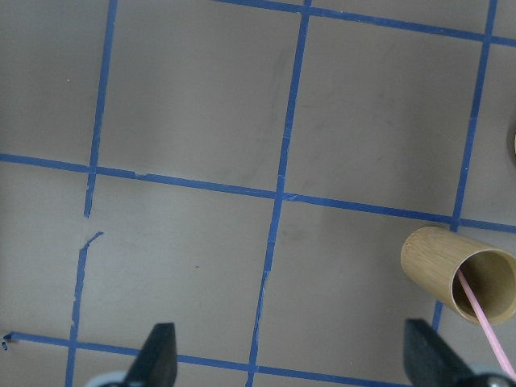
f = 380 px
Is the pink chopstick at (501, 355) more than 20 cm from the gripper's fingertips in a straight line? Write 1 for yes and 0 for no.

1

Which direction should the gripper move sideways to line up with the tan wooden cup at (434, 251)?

Right

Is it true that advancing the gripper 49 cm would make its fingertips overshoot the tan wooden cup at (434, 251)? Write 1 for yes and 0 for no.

1

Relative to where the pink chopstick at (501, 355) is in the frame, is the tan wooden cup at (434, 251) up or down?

Up

